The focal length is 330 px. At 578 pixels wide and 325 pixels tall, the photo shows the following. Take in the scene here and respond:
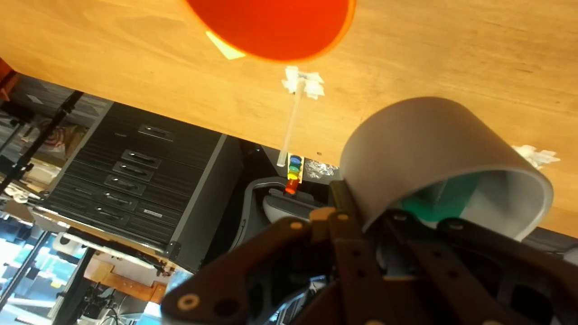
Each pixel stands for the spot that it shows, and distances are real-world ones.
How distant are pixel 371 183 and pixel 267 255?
0.061 meters

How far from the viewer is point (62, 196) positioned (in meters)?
1.496

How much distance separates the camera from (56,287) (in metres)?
3.908

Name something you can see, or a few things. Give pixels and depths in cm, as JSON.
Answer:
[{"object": "gray cup", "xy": [420, 140], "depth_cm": 14.1}]

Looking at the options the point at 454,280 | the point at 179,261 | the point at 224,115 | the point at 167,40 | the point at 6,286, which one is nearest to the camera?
the point at 454,280

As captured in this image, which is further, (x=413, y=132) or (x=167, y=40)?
(x=167, y=40)

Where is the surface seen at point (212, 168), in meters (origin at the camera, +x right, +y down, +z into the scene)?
(-0.373, 0.021, 1.592)

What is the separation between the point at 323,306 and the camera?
0.085 metres

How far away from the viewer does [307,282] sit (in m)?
0.124

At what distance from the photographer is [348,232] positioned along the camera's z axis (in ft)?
0.368

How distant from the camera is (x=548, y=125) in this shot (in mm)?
308

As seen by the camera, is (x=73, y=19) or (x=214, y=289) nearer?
(x=214, y=289)

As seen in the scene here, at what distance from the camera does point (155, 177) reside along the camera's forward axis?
1.546m

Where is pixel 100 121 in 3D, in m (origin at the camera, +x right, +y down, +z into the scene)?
(-0.977, -0.221, 1.699)

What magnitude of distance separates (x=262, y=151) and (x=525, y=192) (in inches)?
74.75

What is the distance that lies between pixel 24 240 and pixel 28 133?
174.5cm

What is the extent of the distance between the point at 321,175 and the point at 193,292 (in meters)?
0.965

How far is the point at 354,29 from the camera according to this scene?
28.3cm
